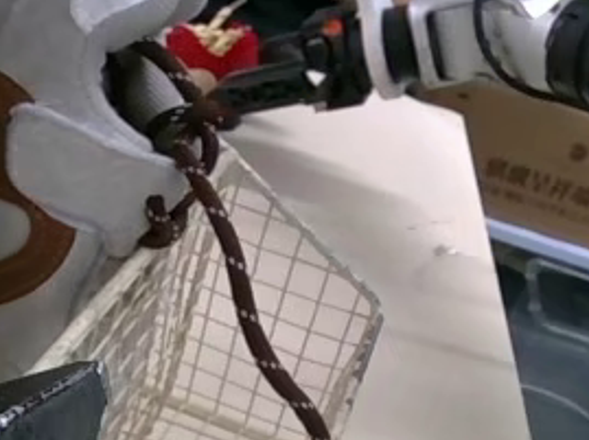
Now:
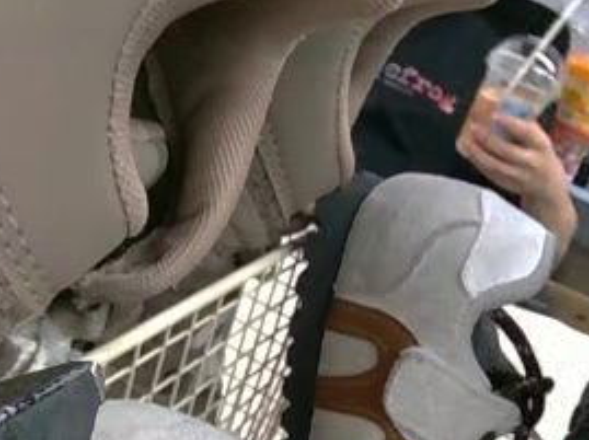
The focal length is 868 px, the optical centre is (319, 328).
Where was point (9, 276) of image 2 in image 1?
out of view
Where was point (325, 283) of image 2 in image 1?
out of view
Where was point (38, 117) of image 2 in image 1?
out of view
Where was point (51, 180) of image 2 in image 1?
out of view
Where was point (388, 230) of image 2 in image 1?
out of view
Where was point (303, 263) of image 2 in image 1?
out of view
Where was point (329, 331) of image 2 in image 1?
out of view
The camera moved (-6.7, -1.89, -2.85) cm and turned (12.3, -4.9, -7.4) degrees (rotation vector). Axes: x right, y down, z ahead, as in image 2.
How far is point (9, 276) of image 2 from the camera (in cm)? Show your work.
Same point in image 1: out of view, so can't triangulate
Depth by eye ~ 13.3 cm
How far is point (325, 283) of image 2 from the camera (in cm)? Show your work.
Same point in image 1: out of view, so can't triangulate
Depth by eye ~ 24.0 cm
